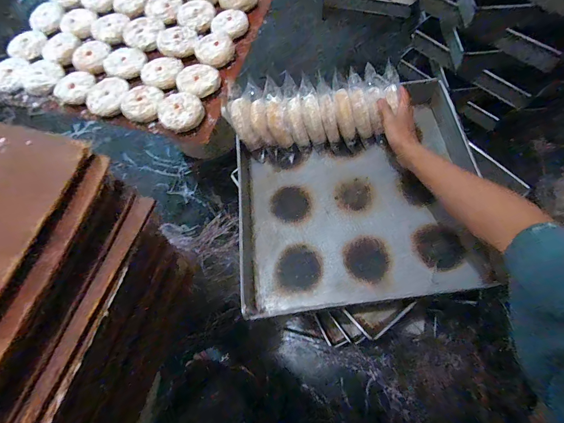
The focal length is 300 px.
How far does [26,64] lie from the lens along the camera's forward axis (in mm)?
760

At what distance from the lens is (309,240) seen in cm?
52.6

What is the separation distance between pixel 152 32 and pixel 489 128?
984 millimetres

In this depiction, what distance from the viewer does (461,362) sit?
689 millimetres

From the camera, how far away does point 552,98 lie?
0.65m

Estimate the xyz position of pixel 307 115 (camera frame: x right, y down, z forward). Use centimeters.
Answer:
(4.8, -17.3, 54.2)

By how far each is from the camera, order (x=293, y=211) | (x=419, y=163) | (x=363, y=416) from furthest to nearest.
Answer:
1. (x=363, y=416)
2. (x=293, y=211)
3. (x=419, y=163)

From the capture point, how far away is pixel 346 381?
0.74 metres

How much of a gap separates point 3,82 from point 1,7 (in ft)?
4.75

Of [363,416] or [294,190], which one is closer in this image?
[294,190]

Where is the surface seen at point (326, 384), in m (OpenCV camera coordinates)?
(0.118, 0.453, 0.750)

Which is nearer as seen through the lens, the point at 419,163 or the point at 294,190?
the point at 419,163

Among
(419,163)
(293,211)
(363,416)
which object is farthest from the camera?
(363,416)

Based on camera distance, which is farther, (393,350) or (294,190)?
(393,350)

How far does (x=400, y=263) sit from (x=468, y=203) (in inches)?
5.73

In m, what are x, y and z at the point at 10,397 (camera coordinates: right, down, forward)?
(-0.190, 0.132, 0.222)

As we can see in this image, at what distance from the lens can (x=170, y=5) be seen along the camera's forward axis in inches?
31.01

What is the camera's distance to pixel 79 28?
2.571ft

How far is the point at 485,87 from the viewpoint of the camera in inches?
32.27

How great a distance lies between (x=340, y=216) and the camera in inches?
21.17

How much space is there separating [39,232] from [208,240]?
715mm

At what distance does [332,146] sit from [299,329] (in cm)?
51.5

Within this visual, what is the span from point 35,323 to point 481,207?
1.617 feet
